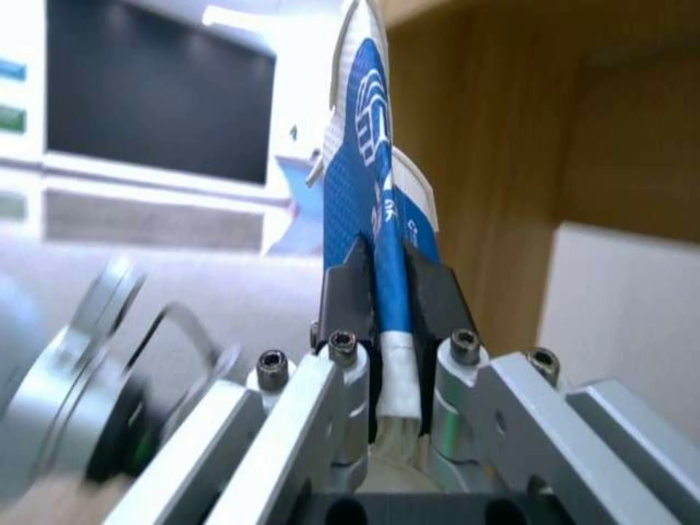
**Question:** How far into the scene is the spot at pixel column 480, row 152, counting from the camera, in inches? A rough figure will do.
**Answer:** Roughly 16 in from the viewpoint.

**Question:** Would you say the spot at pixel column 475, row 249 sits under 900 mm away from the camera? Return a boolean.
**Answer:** True

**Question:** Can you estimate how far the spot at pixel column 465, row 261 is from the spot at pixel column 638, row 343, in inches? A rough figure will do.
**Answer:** That's roughly 20 in.

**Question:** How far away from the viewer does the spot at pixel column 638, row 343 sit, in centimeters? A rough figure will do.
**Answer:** Around 67 cm.

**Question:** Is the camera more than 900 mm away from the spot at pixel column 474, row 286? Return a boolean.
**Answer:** False

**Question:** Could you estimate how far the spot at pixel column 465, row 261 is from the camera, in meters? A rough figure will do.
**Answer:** The spot at pixel column 465, row 261 sits about 0.42 m away.

